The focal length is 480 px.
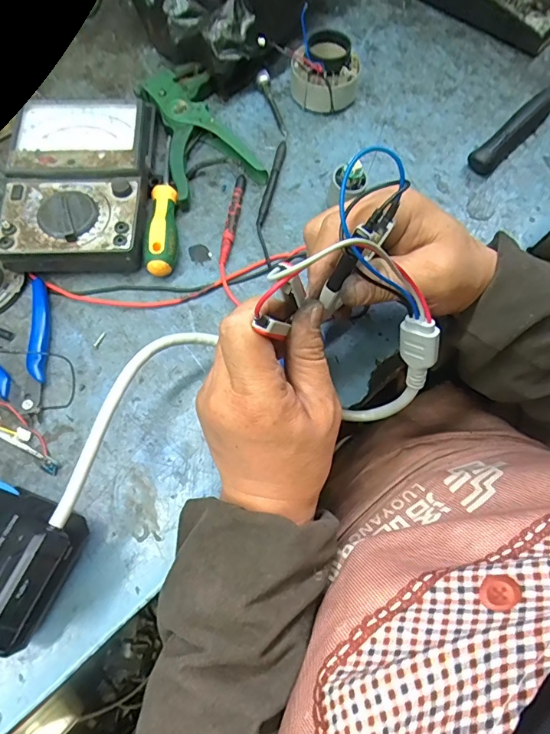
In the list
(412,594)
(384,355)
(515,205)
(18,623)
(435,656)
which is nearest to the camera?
(435,656)

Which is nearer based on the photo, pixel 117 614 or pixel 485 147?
pixel 117 614

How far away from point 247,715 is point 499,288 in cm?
28.8

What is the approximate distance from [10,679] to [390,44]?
0.668 meters

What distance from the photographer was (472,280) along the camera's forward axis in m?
0.301

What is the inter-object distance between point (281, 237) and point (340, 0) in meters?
0.354

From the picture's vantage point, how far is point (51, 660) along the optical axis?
0.302 metres

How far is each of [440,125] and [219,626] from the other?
1.595ft

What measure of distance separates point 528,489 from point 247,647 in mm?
181

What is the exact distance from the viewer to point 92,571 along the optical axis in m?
0.324

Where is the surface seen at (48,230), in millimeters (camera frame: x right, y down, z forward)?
(-180, -109, 382)

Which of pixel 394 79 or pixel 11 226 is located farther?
pixel 394 79

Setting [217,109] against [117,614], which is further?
[217,109]

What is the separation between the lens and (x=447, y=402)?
43.8 centimetres

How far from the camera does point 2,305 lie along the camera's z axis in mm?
401

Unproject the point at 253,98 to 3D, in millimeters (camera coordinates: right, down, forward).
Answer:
(-22, -278, 498)

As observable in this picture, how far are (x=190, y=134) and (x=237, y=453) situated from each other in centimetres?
33.3

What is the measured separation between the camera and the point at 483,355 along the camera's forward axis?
1.100 feet

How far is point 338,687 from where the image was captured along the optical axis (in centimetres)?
20.4

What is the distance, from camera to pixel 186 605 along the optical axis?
27.9cm

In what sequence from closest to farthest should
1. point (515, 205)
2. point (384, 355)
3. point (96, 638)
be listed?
point (96, 638) < point (384, 355) < point (515, 205)

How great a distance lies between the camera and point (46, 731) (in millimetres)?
319

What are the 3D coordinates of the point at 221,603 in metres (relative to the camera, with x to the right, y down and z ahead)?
(-0.029, 0.130, 0.265)
